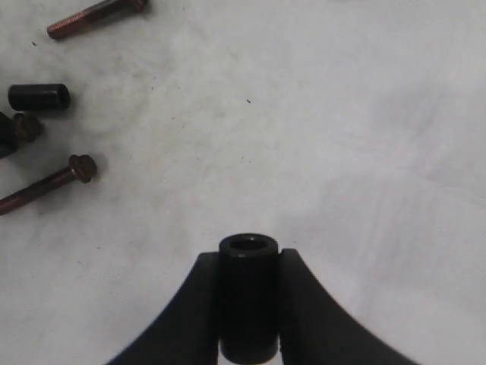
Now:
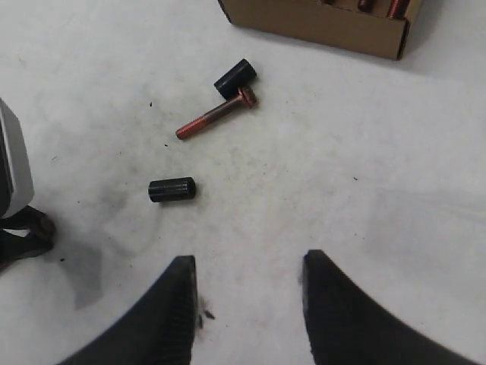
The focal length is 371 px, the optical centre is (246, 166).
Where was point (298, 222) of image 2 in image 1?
[185, 143]
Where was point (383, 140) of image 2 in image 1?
[280, 63]
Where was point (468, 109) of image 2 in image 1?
[364, 40]
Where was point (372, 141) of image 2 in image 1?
[269, 64]
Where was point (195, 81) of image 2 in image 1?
out of view
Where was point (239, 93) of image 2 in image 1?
out of view
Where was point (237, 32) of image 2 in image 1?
out of view
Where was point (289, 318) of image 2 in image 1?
[167, 241]
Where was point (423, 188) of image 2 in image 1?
[312, 116]
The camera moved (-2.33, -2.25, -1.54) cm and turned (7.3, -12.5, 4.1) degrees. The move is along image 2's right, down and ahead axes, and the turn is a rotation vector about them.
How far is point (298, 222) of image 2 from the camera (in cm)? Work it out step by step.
In image 1: (185, 143)
Lens distortion: small
Corrected for the turn = (185, 143) rotated by (-7.3, 12.5, -4.1) degrees = (267, 192)
Shift in x = 267 - 298 = -31 px
Pixels from centre = 267 - 246 = 21 px
Depth = (focal length * move right - pixels from centre * move ahead) / shift = (371 * (-2.33) - 21 * (-1.54)) / (-31) = (-864.43 - (-32.34)) / (-31) = -832.09 / (-31) = 26.8 cm
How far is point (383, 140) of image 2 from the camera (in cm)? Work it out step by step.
In image 1: (280, 63)
Lens distortion: small
Corrected for the turn = (280, 63) rotated by (-7.3, 12.5, -4.1) degrees = (356, 104)
Shift in y = 104 - 140 = -36 px
Pixels from centre = 104 - 166 = -62 px
Depth = (focal length * move down - pixels from centre * move ahead) / shift = (371 * (-2.25) - (-62) * (-1.54)) / (-36) = (-834.75 - 95.48) / (-36) = -930.23 / (-36) = 25.8 cm
